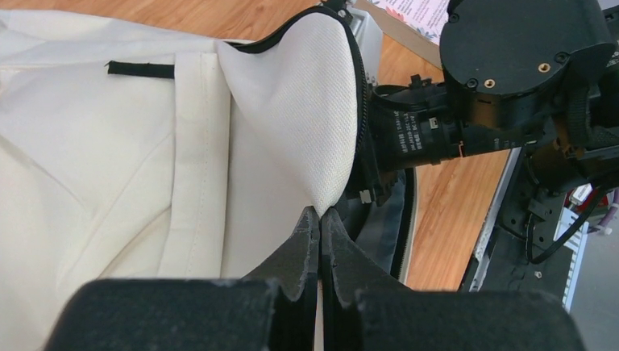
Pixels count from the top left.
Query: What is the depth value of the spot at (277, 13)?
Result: approximately 44.0cm
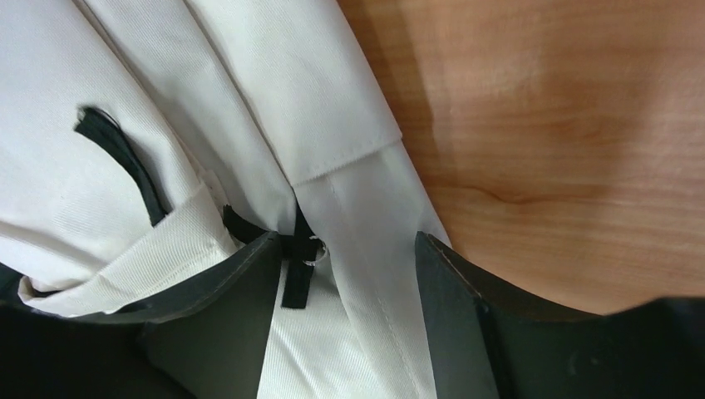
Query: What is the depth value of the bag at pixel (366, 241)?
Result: approximately 14.6cm
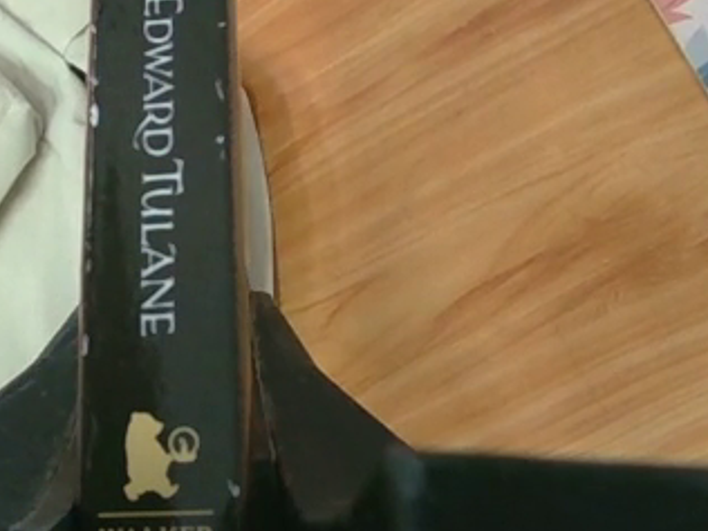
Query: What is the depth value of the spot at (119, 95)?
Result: approximately 10.4cm
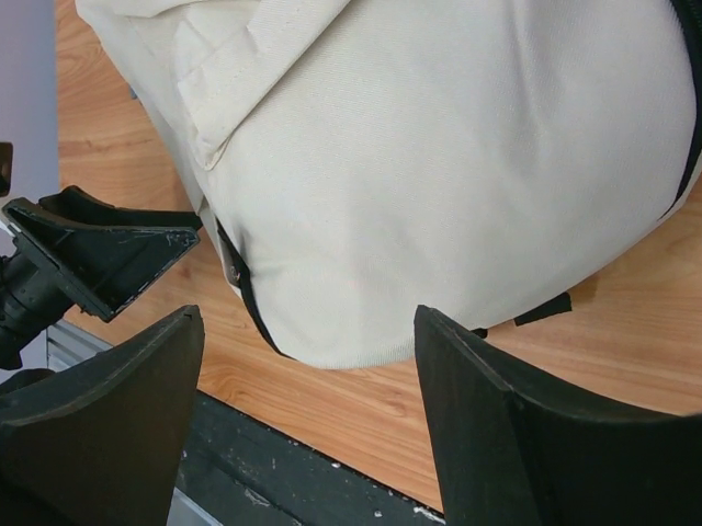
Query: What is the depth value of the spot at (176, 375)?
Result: approximately 11.6cm
